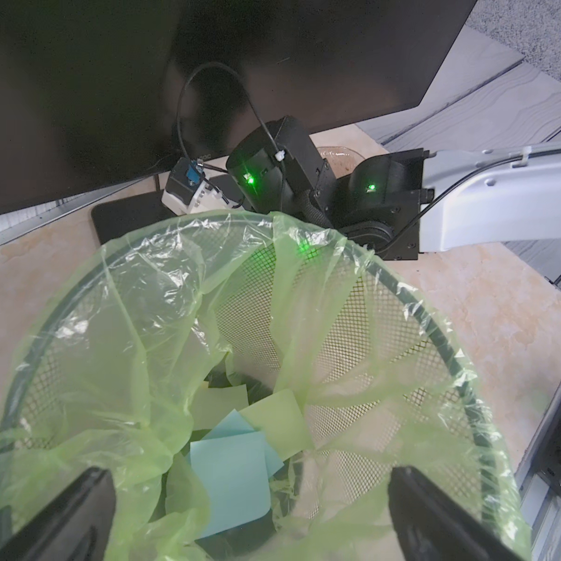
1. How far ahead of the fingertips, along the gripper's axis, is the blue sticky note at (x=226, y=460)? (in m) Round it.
0.13 metres.
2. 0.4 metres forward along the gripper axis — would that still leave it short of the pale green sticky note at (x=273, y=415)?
Nope.
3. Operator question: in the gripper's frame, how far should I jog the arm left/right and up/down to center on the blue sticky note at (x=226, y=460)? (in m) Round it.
0.01 metres left, 0.17 metres down.
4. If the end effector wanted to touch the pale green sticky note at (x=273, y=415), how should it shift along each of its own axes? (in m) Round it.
0.03 metres right, 0.15 metres down, 0.16 metres forward.
